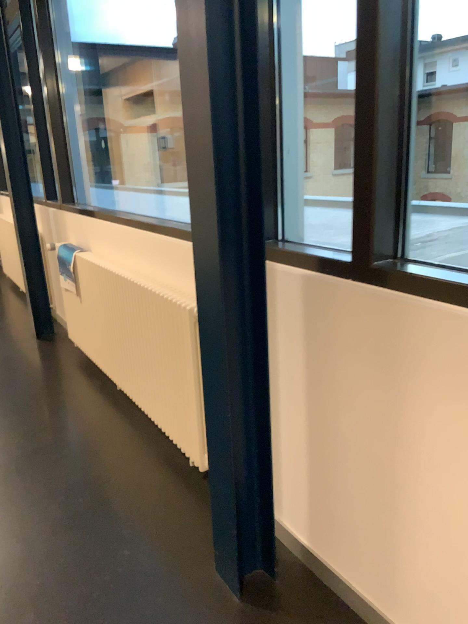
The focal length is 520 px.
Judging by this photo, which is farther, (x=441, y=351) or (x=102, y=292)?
(x=102, y=292)

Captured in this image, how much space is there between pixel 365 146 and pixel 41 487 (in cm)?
198

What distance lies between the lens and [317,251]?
1.63 metres

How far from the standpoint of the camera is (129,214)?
9.58 feet

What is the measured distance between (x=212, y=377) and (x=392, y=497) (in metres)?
0.61

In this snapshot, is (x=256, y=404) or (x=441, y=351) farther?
(x=256, y=404)

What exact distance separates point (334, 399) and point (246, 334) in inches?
13.0

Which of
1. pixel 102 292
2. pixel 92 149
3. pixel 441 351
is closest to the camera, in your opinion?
pixel 441 351

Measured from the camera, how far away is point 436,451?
49.4 inches

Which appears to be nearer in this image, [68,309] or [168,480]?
[168,480]

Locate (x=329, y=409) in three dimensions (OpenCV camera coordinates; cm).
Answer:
(30, 32, 160)

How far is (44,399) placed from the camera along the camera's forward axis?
3189mm

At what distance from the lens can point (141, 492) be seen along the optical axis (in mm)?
2252

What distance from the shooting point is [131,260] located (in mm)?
2801

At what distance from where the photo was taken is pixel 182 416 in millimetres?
2344

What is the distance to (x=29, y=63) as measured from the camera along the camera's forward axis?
382 cm

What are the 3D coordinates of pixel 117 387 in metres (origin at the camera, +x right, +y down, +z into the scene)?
(-0.73, 0.52, 3.27)

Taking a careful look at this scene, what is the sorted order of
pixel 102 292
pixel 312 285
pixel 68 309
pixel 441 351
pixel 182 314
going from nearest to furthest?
1. pixel 441 351
2. pixel 312 285
3. pixel 182 314
4. pixel 102 292
5. pixel 68 309

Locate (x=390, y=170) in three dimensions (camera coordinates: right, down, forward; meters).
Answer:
(0.39, -0.34, 1.30)

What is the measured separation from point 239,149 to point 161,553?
1449 millimetres

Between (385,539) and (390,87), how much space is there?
1.21 metres

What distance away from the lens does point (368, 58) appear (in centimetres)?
124

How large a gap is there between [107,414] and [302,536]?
58.4 inches
